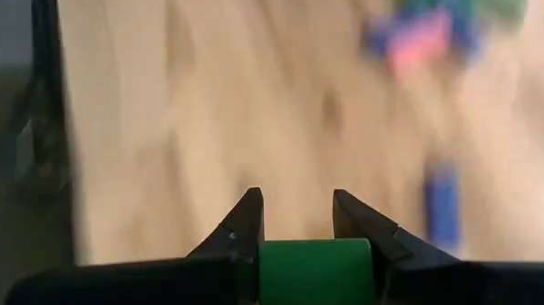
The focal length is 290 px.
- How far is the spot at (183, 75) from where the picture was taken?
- about 305 mm
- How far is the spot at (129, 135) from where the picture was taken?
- about 288 mm
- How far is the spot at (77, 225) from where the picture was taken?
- about 265 mm
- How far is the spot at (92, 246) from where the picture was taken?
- about 260 mm
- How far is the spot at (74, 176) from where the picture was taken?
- about 278 mm
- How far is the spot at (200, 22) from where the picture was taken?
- about 323 mm
